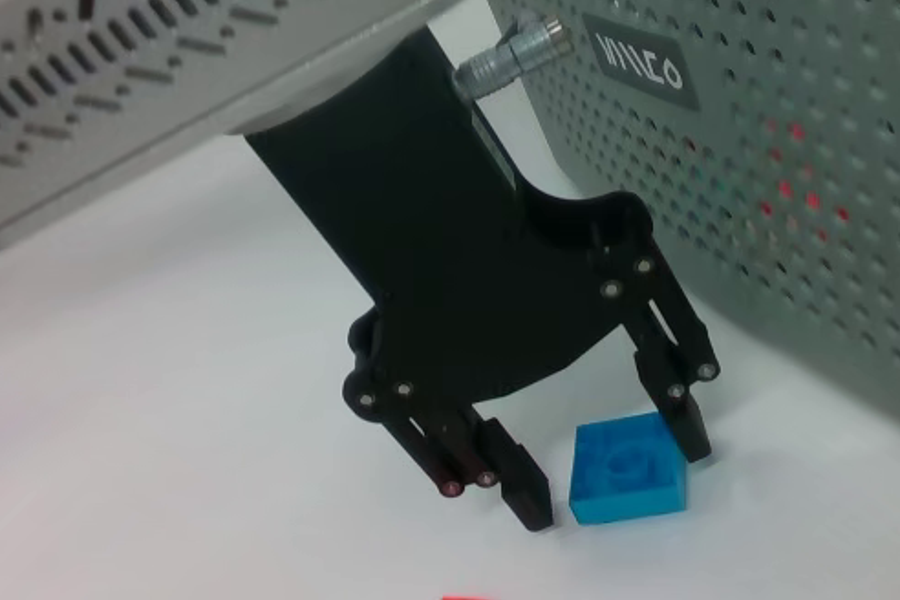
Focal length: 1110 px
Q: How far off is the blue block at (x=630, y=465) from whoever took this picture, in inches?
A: Roughly 12.5 in.
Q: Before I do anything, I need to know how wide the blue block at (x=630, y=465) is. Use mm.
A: Roughly 33 mm.
